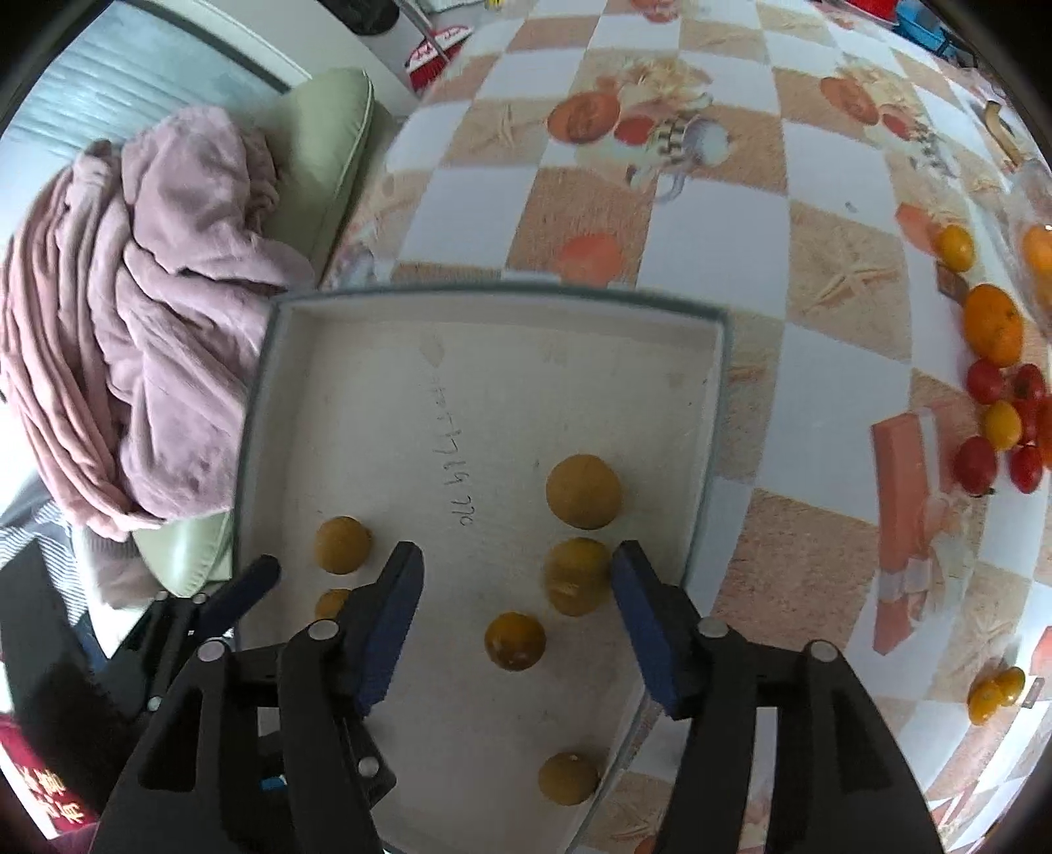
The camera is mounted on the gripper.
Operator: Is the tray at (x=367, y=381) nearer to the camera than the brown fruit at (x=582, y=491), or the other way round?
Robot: The brown fruit.
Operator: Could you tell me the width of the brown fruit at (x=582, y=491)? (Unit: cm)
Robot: About 2.6 cm.
